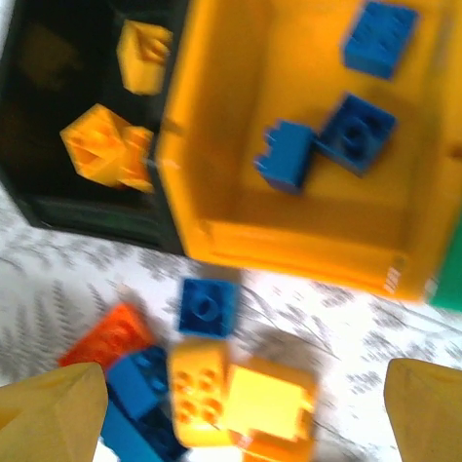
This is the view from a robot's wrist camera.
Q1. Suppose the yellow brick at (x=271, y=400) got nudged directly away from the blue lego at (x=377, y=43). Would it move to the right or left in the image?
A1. Left

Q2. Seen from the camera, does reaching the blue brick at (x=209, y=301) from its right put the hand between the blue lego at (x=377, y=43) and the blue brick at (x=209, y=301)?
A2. Yes

